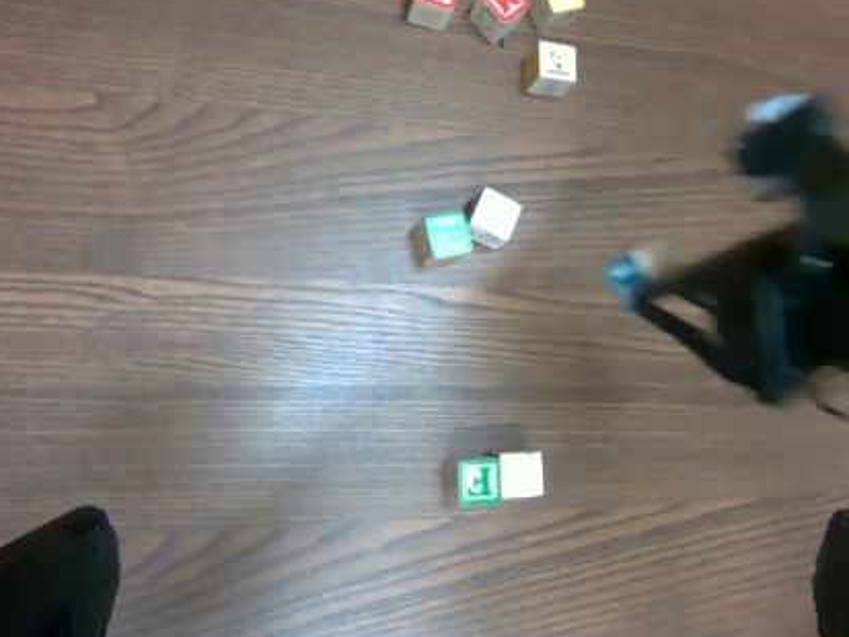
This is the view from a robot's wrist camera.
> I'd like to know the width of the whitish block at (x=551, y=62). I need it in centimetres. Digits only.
3.9
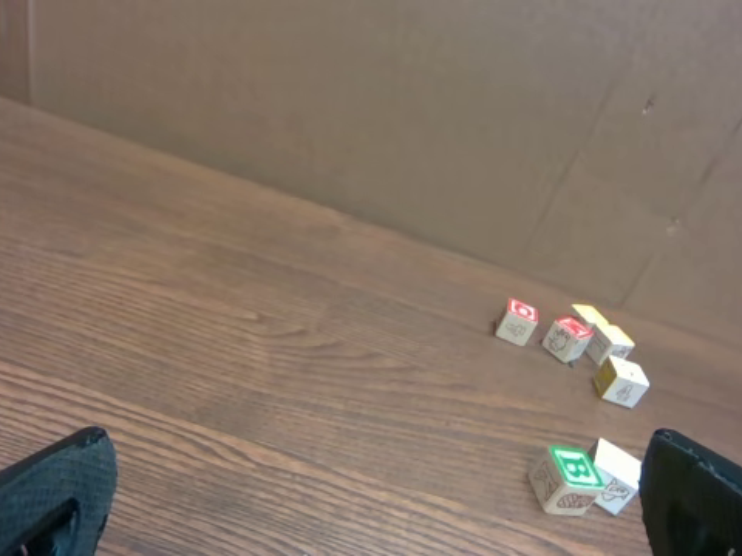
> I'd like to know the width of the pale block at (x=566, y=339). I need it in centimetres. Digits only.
3.7
